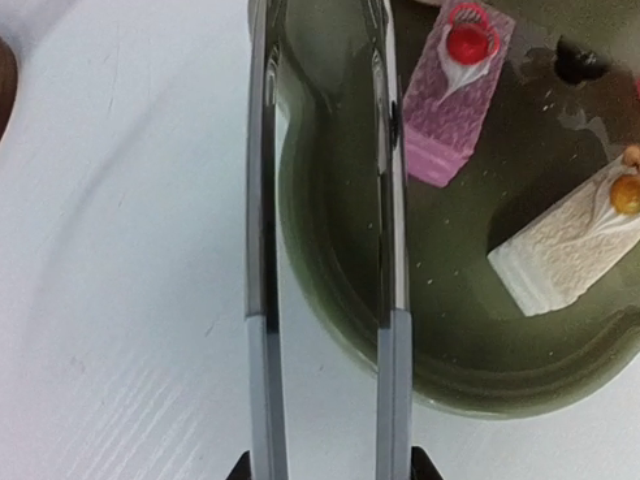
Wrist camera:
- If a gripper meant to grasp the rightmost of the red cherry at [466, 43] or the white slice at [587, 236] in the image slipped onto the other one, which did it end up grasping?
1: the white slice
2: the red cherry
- 2
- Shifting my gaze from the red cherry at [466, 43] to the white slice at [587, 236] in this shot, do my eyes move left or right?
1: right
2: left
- 1
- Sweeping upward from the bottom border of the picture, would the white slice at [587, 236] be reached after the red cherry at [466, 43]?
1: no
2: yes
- 1
